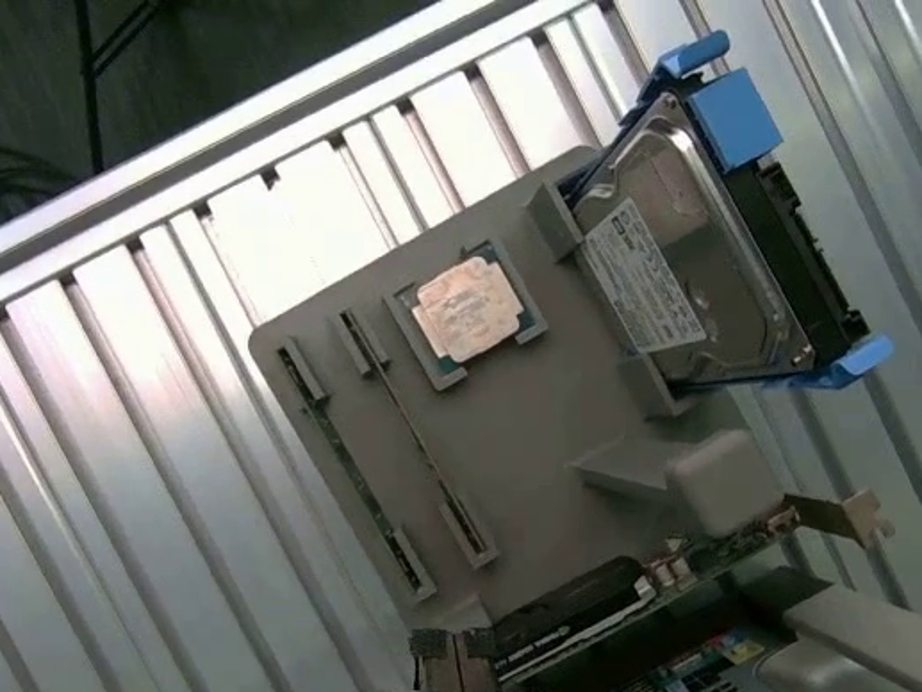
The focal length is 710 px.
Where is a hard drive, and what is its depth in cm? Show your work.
Location: (705, 266)
Endpoints: (633, 127), (766, 376)
Apparent size = √((766 − 633)² + (376 − 127)²) = 282 px
True size ≈ 10.0 cm
Distance = focal length × true size ÷ apparent size = 710 × 10.0 ÷ 282 = 25.2 cm
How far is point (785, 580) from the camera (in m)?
0.348
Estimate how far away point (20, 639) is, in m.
0.371
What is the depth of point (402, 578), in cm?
34.3
